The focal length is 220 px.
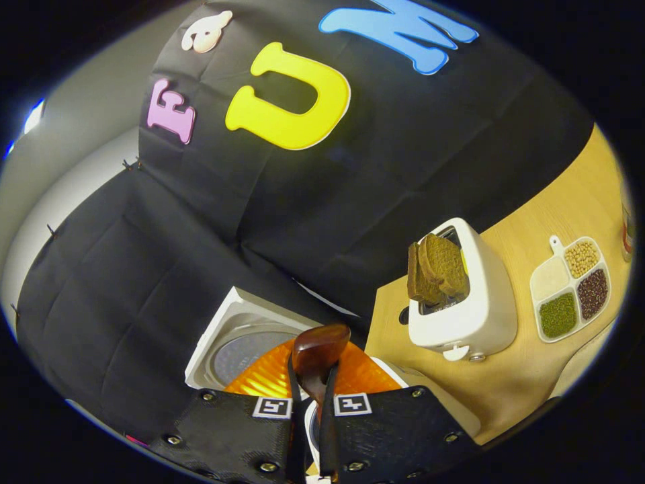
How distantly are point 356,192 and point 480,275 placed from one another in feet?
1.27

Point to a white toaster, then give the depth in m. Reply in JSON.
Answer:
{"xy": [469, 302], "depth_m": 0.200}

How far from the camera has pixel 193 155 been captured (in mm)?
583

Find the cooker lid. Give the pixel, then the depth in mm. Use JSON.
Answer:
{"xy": [240, 343], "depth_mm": 243}

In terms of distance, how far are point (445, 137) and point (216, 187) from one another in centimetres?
68.5

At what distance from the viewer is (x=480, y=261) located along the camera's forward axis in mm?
219

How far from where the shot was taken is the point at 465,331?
18.3 cm

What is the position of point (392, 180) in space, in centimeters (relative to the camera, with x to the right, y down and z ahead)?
(16.8, -16.5, 47.7)

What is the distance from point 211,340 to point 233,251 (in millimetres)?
551

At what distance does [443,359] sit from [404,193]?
426mm

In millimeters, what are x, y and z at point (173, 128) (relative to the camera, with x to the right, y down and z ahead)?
(-515, -463, 524)

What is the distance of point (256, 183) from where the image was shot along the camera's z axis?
597 mm

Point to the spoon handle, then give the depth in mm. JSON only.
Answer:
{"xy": [315, 356], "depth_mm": 91}

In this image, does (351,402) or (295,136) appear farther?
(295,136)

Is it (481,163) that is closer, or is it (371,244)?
(481,163)

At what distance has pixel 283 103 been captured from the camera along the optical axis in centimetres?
41.0

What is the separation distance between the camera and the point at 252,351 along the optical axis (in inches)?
9.84

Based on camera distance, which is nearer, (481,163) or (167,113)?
(481,163)

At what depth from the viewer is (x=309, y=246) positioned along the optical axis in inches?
27.13

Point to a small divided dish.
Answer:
(570,290)

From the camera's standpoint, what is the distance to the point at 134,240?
2.462 ft
